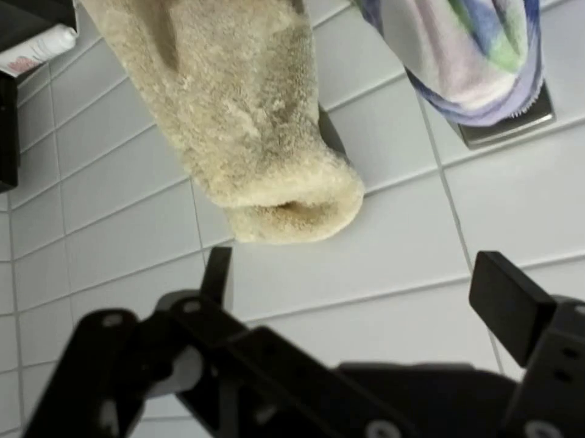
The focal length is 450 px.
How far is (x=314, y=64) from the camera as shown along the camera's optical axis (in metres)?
0.321

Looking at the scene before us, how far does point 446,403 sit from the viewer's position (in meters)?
0.087

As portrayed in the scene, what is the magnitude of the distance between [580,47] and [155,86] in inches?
10.20

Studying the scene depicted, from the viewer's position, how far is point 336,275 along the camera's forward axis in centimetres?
33.8

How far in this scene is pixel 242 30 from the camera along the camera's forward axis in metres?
0.282

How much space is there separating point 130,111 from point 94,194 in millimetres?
108

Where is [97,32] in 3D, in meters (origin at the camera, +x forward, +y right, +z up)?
(0.518, -0.231, 0.221)

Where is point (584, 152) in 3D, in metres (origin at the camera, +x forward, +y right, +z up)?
(0.258, 0.163, 0.037)

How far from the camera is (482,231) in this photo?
284mm

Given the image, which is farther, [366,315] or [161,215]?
[161,215]

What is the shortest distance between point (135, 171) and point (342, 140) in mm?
241

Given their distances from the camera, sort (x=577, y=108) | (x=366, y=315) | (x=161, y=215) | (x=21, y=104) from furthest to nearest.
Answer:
(x=21, y=104), (x=161, y=215), (x=366, y=315), (x=577, y=108)

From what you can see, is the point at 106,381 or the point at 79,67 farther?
the point at 79,67

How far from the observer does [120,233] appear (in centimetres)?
47.6

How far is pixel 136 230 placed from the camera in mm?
461

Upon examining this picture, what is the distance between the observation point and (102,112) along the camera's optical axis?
50.4cm

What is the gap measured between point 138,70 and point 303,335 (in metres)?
0.230
